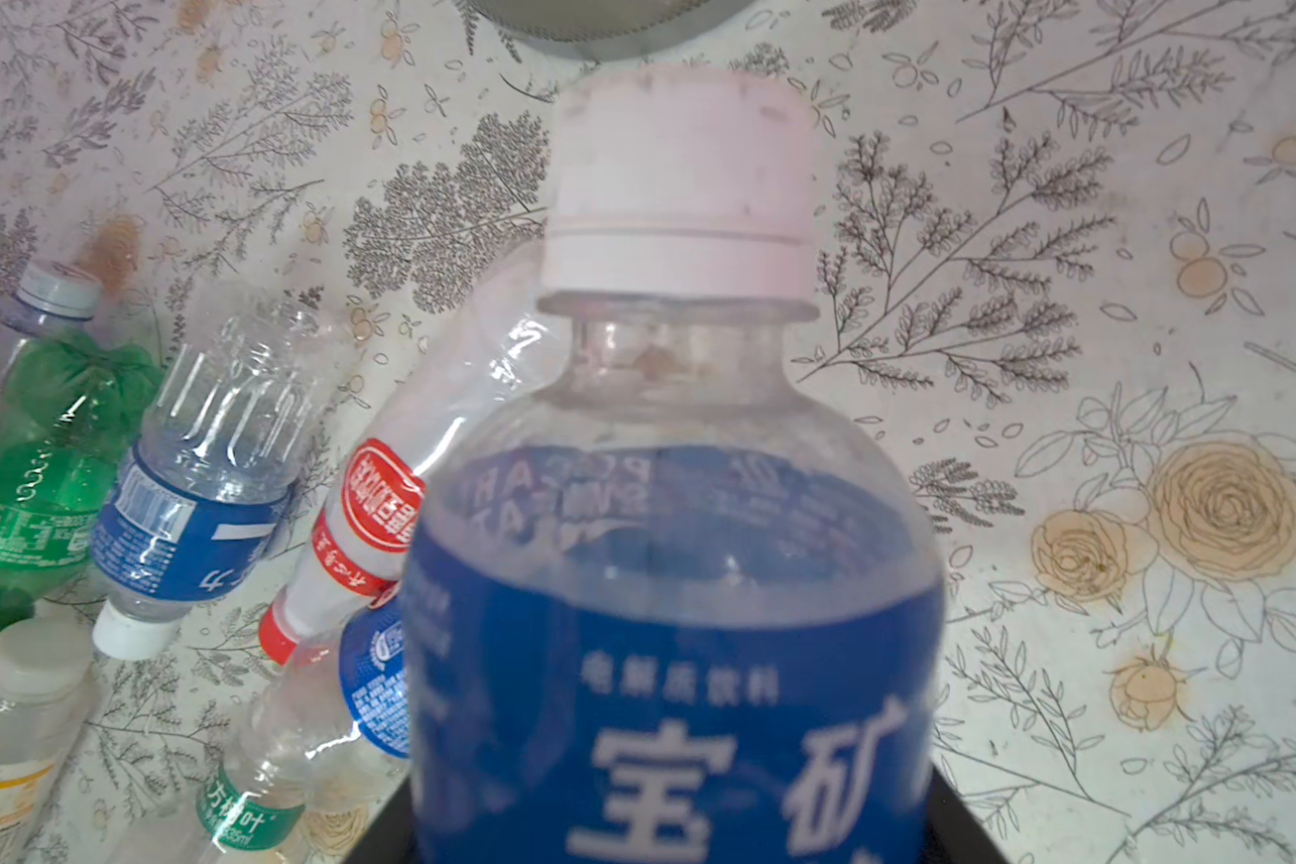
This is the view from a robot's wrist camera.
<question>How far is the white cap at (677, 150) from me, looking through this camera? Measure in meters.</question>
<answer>That's 0.062 m.</answer>
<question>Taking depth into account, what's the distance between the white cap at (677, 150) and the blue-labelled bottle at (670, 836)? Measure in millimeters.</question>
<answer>~53 mm</answer>
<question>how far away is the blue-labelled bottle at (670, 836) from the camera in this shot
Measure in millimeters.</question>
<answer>The depth is 49 mm.</answer>
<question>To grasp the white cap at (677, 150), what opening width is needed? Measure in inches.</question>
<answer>About 1.1 in across.</answer>
